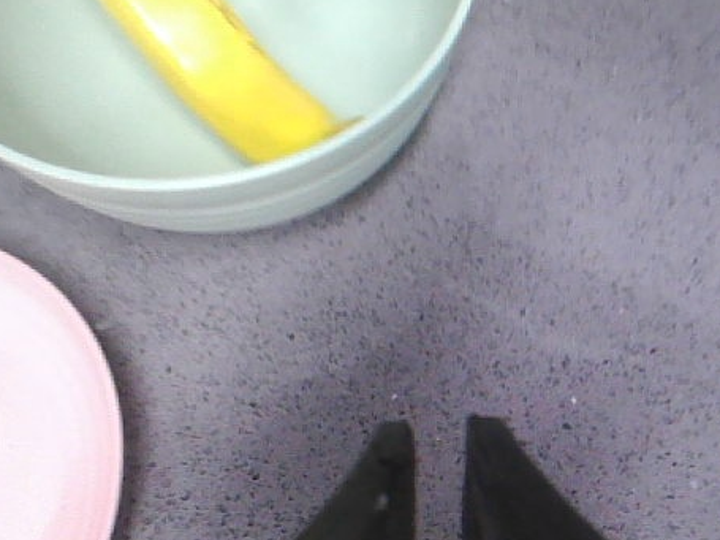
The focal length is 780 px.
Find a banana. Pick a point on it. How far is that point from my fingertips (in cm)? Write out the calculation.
Where the fingertips would meet: at (435, 513), depth ~ 11.6 cm
Banana: at (208, 54), depth ~ 30.5 cm
Forward = object depth - fingertip depth = 30.5 - 11.6 = 18.9 cm
Right of the fingertips ~ -8.9 cm
Down from the fingertips ~ -12.5 cm
Distance = sqrt(forward**2 + right**2 + down**2) = sqrt(18.9**2 + (-8.9)**2 + (-12.5)**2) = 24.3 cm
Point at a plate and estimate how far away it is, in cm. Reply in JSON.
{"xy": [10, 467], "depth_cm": 28.1}
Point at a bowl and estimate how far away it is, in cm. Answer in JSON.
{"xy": [391, 119], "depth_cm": 24.4}
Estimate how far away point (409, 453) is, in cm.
10.0
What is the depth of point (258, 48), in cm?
31.3
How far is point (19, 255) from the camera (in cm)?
31.6
